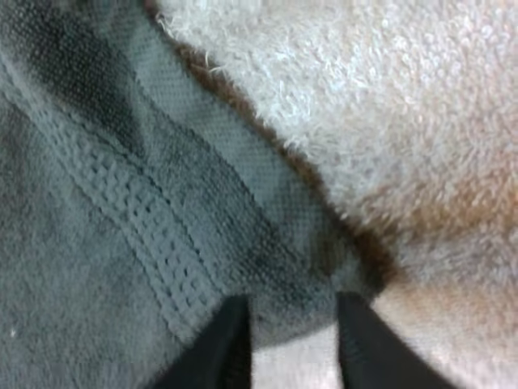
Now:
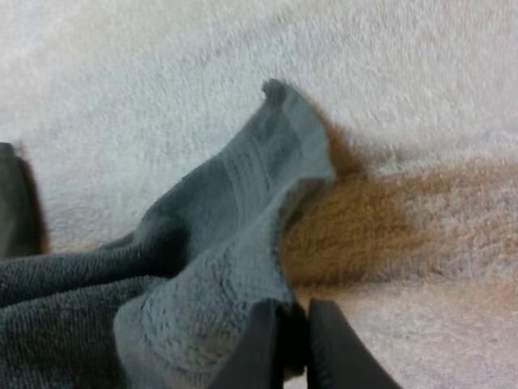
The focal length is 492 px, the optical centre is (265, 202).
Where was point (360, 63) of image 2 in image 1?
out of view
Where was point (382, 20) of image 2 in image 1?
out of view
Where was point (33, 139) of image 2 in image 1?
out of view
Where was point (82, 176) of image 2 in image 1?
out of view
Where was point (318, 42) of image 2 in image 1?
out of view
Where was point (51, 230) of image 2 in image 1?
out of view
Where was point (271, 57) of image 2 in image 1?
out of view
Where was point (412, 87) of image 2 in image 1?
out of view
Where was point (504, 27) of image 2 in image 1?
out of view
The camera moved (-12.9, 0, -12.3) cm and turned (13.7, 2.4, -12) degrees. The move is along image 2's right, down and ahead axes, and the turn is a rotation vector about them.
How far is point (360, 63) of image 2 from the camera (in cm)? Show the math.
Same point in image 1: out of view, so can't triangulate
Depth ~ 31.3 cm
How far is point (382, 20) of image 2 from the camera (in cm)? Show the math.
Same point in image 1: out of view, so can't triangulate
Depth ~ 30.6 cm
